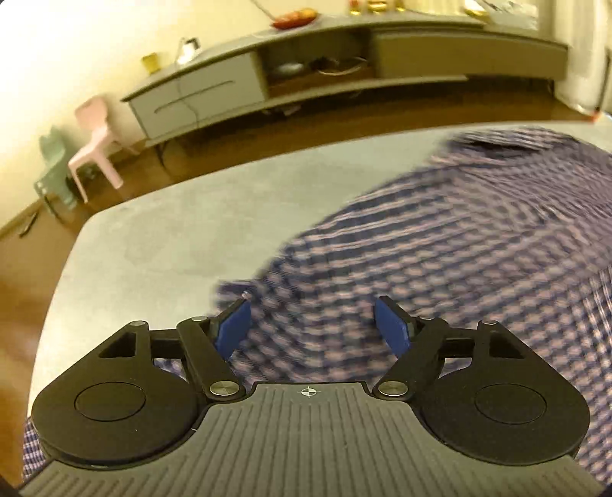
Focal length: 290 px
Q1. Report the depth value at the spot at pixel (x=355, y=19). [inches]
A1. Its depth is about 41.1 inches.

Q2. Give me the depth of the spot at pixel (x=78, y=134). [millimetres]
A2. 1385 millimetres, roughly.

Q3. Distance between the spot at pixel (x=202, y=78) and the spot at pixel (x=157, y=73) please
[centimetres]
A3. 40.3 centimetres or so.

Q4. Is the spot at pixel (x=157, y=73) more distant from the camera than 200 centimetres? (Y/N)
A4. N

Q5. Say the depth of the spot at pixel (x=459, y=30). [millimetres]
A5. 925 millimetres, roughly.

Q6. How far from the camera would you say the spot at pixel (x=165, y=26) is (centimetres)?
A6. About 102.1 centimetres.

